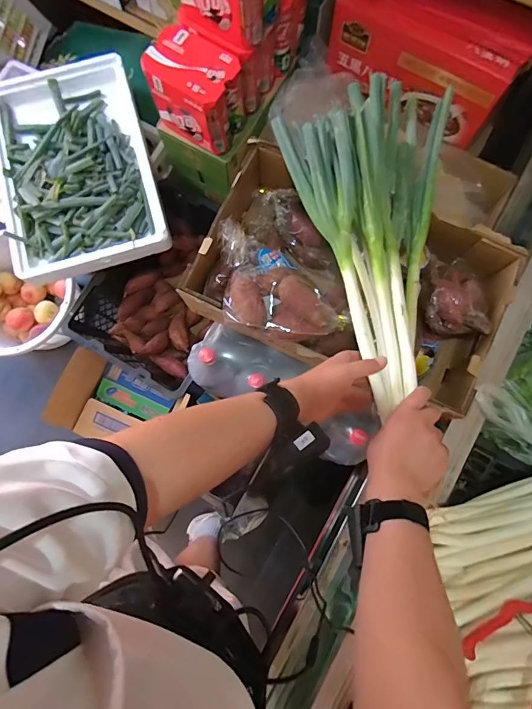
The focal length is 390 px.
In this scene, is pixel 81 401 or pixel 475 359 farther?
pixel 81 401

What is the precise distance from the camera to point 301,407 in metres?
0.47

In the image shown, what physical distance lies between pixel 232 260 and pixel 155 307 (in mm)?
592

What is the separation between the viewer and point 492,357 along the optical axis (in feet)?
2.22

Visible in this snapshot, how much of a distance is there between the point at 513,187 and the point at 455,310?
57.0cm

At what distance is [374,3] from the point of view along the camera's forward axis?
795 millimetres

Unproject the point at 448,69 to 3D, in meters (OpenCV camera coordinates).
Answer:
(0.379, -0.592, 0.820)

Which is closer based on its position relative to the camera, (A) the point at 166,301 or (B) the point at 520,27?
(B) the point at 520,27

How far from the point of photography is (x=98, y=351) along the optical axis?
1.04m

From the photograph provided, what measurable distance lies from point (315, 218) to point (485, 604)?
1.948 ft

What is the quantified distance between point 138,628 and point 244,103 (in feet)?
3.08

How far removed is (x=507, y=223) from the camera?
0.94 m

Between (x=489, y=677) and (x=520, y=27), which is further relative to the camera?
(x=520, y=27)

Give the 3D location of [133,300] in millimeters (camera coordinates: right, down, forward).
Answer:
(-403, -163, 1195)

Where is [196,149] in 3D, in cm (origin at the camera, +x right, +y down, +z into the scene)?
(-16.0, -47.1, 90.5)

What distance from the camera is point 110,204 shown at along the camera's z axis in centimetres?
94.3

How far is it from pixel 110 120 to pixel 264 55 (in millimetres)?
452

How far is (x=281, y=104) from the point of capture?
914 millimetres

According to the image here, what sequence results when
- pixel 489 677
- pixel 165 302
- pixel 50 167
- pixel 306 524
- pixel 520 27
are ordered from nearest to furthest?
pixel 489 677 < pixel 520 27 < pixel 50 167 < pixel 165 302 < pixel 306 524

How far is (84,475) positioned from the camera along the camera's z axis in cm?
28.0

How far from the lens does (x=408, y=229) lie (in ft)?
2.12

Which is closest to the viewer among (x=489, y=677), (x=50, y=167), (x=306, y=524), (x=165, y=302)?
(x=489, y=677)

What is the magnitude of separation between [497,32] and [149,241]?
0.82m
